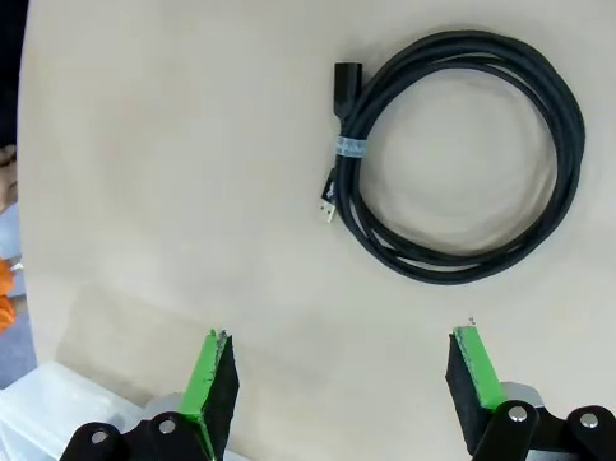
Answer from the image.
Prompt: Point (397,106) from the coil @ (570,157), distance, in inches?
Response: 4.2 inches

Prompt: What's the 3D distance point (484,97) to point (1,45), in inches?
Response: 19.3 inches

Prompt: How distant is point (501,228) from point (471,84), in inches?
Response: 3.6 inches

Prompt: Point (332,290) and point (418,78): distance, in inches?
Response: 6.3 inches

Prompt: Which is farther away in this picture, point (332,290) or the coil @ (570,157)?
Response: Point (332,290)

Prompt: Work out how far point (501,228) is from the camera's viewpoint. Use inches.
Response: 10.8 inches

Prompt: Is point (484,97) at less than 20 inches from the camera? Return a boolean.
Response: True

